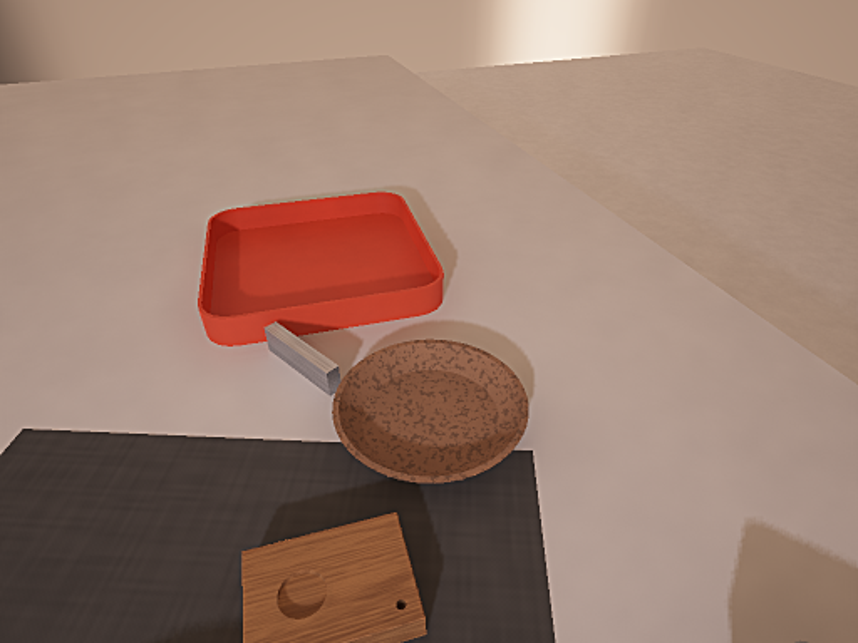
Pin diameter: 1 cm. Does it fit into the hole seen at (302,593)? Yes.
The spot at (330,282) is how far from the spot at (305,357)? About 12 cm.
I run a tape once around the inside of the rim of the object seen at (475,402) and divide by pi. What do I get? About 11 cm.
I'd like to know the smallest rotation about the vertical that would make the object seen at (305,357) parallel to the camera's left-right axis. About 43 deg.
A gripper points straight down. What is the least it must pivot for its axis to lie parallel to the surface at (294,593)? About 89 deg.
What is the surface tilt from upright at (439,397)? About 90 deg.
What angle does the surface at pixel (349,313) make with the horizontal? About 90 deg.
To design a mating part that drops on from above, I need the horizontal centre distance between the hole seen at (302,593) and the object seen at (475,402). About 13 cm.
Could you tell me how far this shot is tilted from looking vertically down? About 53 deg.
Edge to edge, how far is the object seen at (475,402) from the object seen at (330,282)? About 5 cm.
